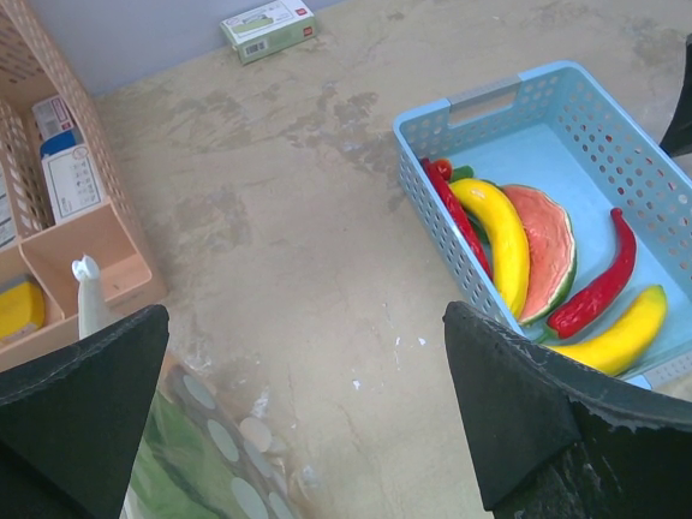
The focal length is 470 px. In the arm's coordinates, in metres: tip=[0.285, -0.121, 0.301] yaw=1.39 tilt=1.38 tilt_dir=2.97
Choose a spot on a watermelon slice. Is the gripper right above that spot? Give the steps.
Watermelon slice: at (550, 231)
Going straight down, the gripper lands at: (338, 441)
Gap right in the image ≈ 0.203 m
Gap up in the image ≈ 0.170 m
Image right, in the arm's axes = (cos(yaw), sin(yaw)) = (cos(1.39), sin(1.39)) = (0.180, 0.984)
Image up, in the arm's axes = (-sin(yaw), cos(yaw)) = (-0.984, 0.180)
Move = gap right × image right + gap up × image up = 0.203 × (0.180, 0.984) + 0.170 × (-0.984, 0.180) = (-0.131, 0.230) m
New position = tip + move = (0.285, -0.121) + (-0.131, 0.230) = (0.154, 0.109) m
Length of the move = √((-0.131)² + 0.230²) = 0.265 m
Lined up (within 0.02 m)? 0.265 ≥ 0.02, so no
